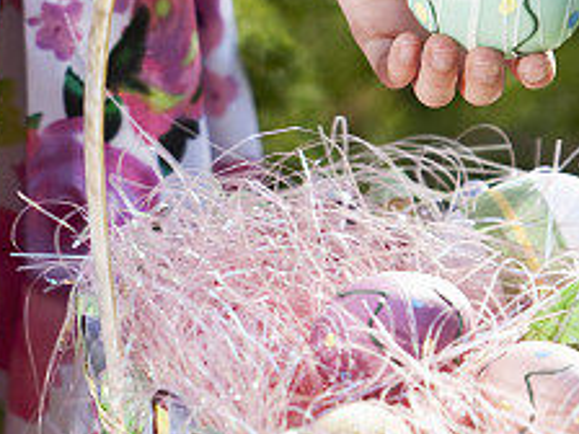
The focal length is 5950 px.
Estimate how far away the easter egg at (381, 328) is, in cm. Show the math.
Edges: (314, 358), (462, 293)
Physical size: about 4.9 cm
Size in the image = sqrt((462 - 314)^2 + (358 - 293)^2) = 162 px
Depth = focal length * physical size / size in the image = 5950 * 4.9 / 162 = 180.0 cm
